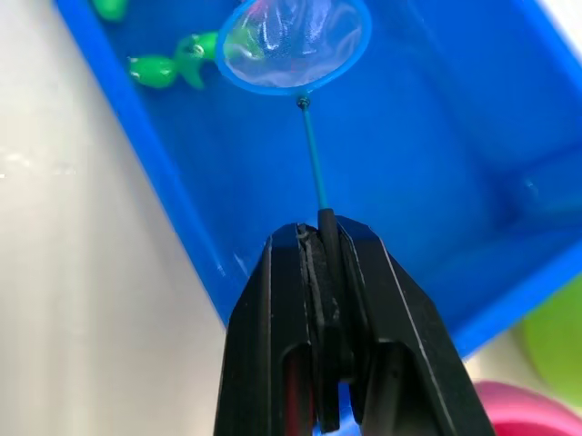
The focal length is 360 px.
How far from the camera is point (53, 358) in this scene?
0.183 metres

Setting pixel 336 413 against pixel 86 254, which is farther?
pixel 86 254

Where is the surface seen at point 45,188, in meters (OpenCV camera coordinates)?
(-0.139, -0.015, 0.203)

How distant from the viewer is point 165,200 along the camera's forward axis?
0.136m

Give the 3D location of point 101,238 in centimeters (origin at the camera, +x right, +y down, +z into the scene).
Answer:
(-10.5, 1.3, 20.0)

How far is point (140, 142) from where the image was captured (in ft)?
0.470

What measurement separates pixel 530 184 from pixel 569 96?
0.175ft

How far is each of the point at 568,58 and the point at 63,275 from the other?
281 mm

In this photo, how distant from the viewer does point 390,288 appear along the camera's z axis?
0.064 metres

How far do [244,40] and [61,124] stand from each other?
12.5 centimetres

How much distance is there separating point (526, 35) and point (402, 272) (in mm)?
180

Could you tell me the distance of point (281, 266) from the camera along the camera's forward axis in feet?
0.226

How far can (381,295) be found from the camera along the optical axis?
0.204 ft

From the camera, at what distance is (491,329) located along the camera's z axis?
13.5 cm

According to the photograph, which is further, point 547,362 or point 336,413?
point 547,362

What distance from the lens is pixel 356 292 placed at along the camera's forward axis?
0.064 meters

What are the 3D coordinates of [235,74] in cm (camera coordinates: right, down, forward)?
(-2.4, -6.5, 16.7)

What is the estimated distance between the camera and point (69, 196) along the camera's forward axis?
8.02 inches

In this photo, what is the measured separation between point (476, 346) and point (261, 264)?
0.106 m

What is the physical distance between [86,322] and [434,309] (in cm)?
18.8

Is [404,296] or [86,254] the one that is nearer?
[404,296]
